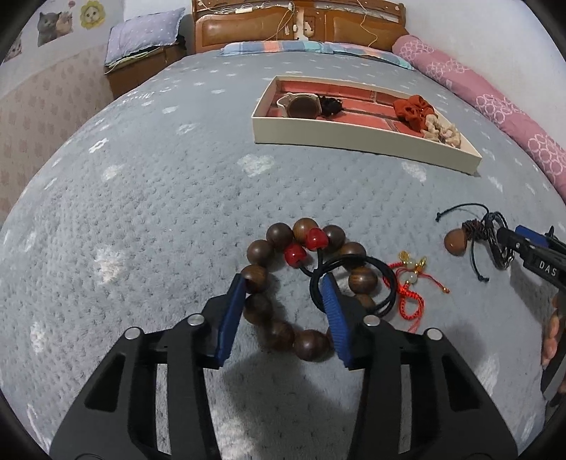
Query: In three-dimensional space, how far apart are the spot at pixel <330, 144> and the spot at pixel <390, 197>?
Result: 9.7 centimeters
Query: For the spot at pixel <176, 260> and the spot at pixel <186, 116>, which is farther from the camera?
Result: the spot at pixel <186, 116>
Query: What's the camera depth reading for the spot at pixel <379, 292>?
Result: 13.6 centimeters
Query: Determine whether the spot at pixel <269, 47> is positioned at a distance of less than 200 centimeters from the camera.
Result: yep
